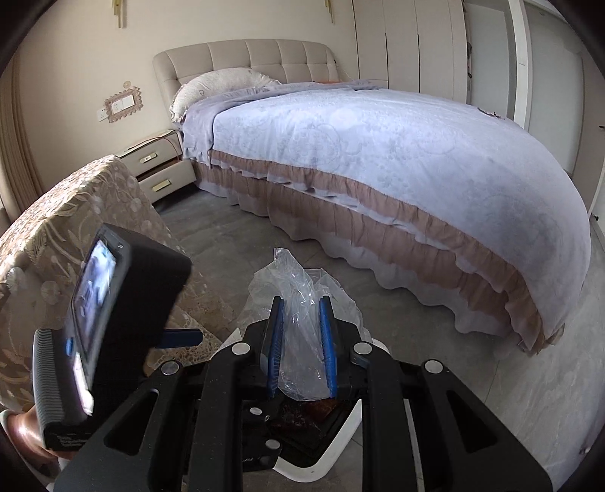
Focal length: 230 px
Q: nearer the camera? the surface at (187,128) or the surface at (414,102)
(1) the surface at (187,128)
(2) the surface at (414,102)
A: 2
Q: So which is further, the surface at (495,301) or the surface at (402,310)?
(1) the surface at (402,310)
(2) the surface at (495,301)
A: 1
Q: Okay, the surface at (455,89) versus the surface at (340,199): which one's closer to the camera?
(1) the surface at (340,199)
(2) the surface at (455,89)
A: 1
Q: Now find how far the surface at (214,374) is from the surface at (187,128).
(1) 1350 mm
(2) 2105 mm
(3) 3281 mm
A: 1
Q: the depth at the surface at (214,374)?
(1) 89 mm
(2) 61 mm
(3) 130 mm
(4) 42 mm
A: 2
